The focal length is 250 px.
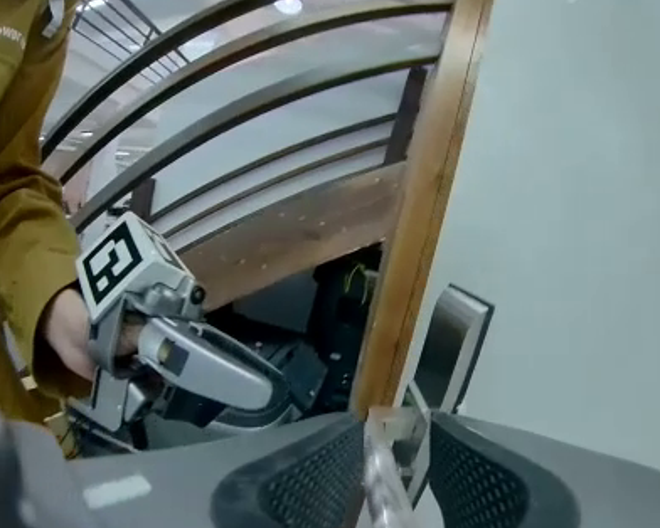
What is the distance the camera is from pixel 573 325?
80 mm

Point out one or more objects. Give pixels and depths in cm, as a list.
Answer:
- lever (391,485): 12.1 cm

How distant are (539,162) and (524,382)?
0.451 feet

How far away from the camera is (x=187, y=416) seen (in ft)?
0.655

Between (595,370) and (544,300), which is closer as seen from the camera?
(595,370)

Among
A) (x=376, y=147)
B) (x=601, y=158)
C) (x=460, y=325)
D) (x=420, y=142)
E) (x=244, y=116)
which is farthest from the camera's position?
(x=376, y=147)

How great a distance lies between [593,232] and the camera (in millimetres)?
78

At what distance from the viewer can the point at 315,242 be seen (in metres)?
0.752

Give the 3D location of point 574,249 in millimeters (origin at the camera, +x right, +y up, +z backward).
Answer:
(115, 11, -88)

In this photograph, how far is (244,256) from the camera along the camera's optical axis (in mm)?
781

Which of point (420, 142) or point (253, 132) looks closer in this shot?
point (420, 142)

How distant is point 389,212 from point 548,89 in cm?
60.1

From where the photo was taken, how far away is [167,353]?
0.165m

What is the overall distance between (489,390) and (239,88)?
2260mm

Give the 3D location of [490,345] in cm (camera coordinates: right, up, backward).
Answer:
(10.3, -5.3, -13.8)

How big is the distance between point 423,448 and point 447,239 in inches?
7.87

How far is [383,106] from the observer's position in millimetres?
1865

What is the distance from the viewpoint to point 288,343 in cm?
91.7
